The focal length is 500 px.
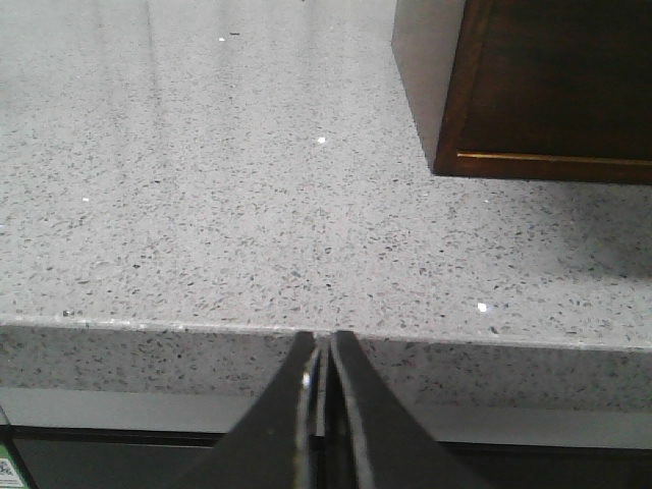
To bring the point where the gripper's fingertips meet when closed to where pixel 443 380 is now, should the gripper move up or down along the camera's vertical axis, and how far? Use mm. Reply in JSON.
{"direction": "down", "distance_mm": 28}

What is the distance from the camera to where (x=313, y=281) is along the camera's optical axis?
21.0cm

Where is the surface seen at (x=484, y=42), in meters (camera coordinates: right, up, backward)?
(0.076, 0.087, -0.243)

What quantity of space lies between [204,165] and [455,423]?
18.7cm

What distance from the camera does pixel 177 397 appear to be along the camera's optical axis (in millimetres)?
208

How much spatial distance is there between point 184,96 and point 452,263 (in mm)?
248

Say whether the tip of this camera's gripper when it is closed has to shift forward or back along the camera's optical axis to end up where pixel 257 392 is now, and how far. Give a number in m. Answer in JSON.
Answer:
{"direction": "forward", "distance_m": 0.087}

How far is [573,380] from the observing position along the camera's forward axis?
0.633ft

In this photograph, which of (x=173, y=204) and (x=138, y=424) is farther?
(x=173, y=204)

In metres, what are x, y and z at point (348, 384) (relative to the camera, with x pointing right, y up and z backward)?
(0.004, -0.028, -0.087)

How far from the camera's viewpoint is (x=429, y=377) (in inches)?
7.68

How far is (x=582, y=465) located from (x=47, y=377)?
0.233 metres

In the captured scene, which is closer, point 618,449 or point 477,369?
point 477,369

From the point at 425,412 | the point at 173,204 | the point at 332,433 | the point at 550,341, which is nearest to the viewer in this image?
the point at 332,433

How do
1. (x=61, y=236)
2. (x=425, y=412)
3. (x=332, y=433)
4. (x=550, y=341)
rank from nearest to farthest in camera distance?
(x=332, y=433) < (x=550, y=341) < (x=425, y=412) < (x=61, y=236)

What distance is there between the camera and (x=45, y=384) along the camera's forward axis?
0.668ft

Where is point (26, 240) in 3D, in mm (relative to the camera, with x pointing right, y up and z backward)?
(-134, -7, -226)

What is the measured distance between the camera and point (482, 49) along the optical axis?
244 mm

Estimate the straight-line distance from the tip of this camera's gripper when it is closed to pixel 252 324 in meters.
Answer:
0.078

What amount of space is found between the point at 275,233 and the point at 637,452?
188mm

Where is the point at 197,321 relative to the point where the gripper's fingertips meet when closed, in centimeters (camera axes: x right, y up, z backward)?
(-4.8, -0.4, -7.3)

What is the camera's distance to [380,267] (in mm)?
219

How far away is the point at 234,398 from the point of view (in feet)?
0.680

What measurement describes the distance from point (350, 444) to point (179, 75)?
1.279 ft

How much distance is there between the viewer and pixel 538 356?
187 mm

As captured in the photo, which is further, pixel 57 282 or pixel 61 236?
pixel 61 236

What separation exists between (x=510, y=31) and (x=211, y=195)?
6.59 inches
